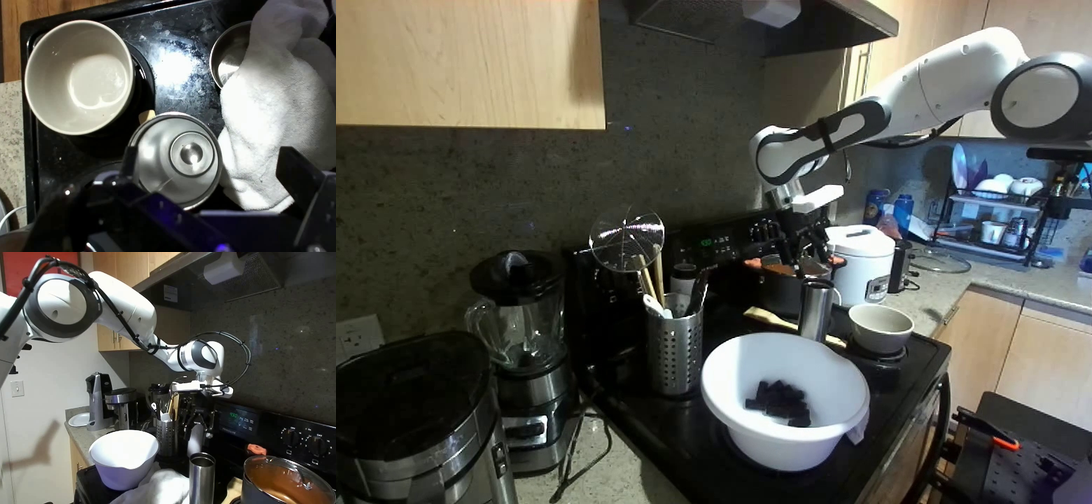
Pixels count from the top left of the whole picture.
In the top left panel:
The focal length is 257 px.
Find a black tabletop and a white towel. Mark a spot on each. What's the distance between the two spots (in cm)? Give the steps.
Black tabletop: pixel (188, 29), depth: about 40.5 cm
White towel: pixel (276, 115), depth: about 31.0 cm
Offset in the image plane: about 16.9 cm
Depth offset = 40.5 - 31.0 = 9.5 cm
Total distance = sqrt(offset in the image plane^2 + depth offset^2) = sqrt(16.9^2 + 9.5^2) = 19.4 cm
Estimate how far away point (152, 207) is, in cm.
9.0
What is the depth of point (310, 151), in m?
0.296
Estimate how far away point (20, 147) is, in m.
0.488
